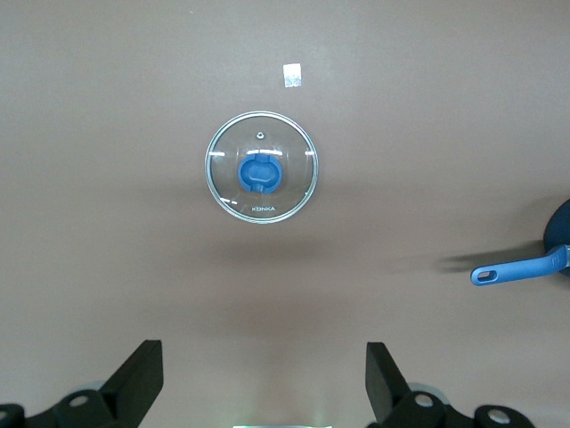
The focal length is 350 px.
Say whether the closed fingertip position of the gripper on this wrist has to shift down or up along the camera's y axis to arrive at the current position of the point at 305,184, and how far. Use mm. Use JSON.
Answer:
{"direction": "up", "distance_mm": 114}

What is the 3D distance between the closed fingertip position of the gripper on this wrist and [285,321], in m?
0.45

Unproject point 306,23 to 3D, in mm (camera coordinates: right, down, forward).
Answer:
(26, -269, 475)

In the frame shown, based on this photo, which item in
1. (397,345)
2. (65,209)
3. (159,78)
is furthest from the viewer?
(397,345)

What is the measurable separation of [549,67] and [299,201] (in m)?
0.42

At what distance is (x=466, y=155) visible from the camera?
0.53m

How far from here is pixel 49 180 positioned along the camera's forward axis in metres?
0.52

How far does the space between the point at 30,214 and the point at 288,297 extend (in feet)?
1.41

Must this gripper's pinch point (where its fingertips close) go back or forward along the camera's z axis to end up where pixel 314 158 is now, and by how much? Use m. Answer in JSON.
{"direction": "forward", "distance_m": 0.360}

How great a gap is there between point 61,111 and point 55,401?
520mm

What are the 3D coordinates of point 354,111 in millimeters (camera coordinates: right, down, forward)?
(99, -158, 510)

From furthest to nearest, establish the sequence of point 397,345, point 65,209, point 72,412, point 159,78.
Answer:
point 397,345
point 65,209
point 159,78
point 72,412

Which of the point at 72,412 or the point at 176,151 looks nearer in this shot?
the point at 72,412

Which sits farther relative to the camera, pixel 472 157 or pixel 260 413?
pixel 260 413

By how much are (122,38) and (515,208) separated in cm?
64.9

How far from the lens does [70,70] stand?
0.48m

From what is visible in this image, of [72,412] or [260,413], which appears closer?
[72,412]

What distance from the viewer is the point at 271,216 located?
0.55 m

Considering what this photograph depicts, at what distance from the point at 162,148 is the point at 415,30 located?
1.317 ft

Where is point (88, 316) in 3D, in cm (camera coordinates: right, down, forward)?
(-34.0, 16.9, 58.5)

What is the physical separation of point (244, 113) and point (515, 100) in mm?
406

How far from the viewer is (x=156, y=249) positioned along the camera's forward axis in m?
0.56

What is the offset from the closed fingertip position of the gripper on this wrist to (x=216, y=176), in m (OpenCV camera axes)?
(-0.098, -0.125, 0.363)

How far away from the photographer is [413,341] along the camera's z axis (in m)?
0.62

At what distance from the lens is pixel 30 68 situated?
0.48 meters

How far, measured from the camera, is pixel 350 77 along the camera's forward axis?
1.628ft

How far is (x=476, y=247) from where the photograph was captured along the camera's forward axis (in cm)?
57.7
